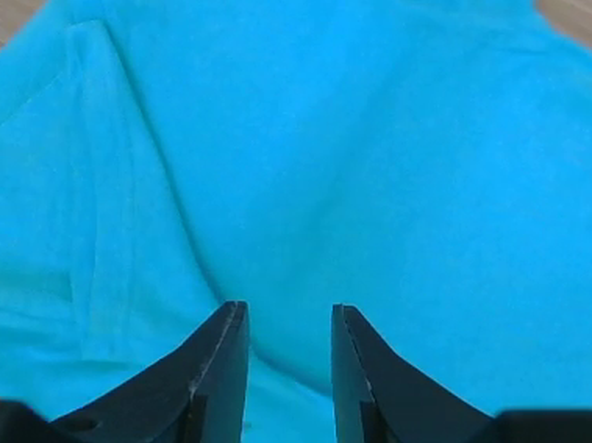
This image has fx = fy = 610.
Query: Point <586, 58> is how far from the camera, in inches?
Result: Maybe 12.4 in.
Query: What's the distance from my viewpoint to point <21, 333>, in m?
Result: Looks like 0.285 m.
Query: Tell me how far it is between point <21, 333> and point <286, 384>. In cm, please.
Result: ~12.7 cm
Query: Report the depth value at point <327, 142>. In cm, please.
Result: Looks like 31.0 cm.
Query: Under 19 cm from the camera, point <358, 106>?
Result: nope
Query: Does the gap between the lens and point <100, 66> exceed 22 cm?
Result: yep
